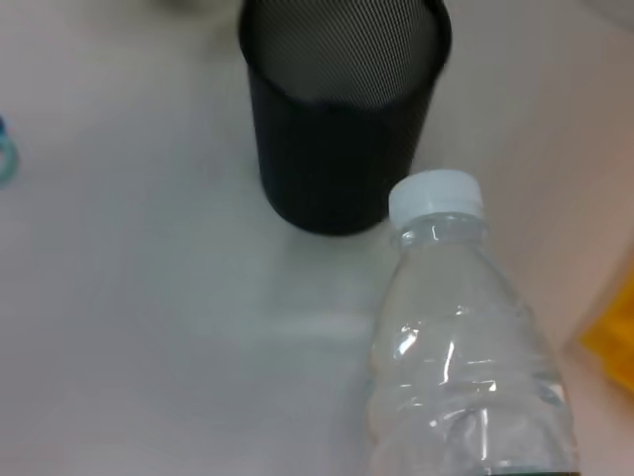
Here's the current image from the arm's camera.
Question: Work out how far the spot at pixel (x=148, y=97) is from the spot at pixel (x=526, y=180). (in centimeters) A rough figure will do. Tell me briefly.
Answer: 22 centimetres

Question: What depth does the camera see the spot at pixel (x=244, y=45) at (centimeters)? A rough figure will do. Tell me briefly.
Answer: About 23 centimetres from the camera.

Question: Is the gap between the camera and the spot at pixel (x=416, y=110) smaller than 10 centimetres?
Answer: No

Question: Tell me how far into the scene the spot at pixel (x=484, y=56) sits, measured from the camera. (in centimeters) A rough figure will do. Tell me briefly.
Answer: That's 36 centimetres.

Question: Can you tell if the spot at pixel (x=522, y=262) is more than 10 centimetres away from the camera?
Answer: Yes

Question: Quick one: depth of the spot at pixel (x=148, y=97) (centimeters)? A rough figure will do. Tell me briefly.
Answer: Estimated at 34 centimetres.

